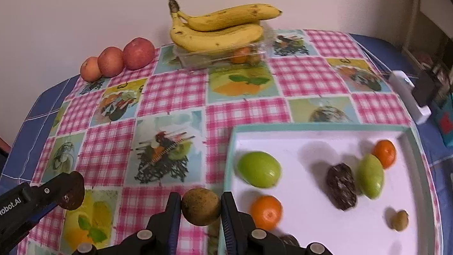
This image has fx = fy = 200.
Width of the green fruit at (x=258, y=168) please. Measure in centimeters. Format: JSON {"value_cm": 5}
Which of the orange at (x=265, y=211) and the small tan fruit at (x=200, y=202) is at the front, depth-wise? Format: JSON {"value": "small tan fruit"}
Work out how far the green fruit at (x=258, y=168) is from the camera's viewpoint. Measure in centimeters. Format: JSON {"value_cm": 20}
